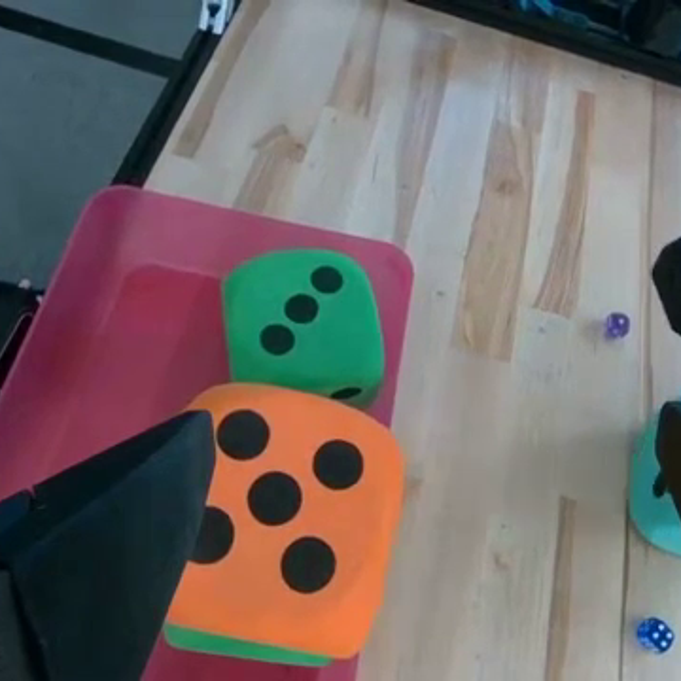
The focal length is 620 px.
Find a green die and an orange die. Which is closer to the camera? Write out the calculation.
Green die: pixel (301, 309), depth ≈ 31.3 cm
Orange die: pixel (284, 576), depth ≈ 18.8 cm
Compare the depths: 18.8 < 31.3
Closer: orange die
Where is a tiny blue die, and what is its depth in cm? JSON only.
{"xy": [653, 632], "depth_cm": 34.9}
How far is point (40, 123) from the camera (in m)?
1.372
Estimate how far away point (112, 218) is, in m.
0.354
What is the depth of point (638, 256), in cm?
47.6
